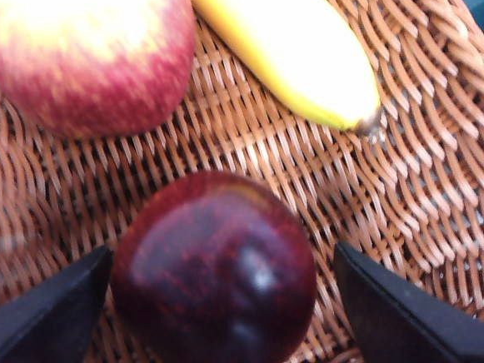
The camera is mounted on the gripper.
Measuring how far the banana is from the red-yellow apple, with the tape's end hooked on the red-yellow apple, which way does the tape run across the photo: left or right? Answer: right
After rotating the photo 90 degrees clockwise, is the red-yellow apple higher or lower than the plum? Answer: higher
For the wicker basket at (x=417, y=130) to come late in a sideways sweep across the picture, which side should the sweep start on, right or left? Answer: left
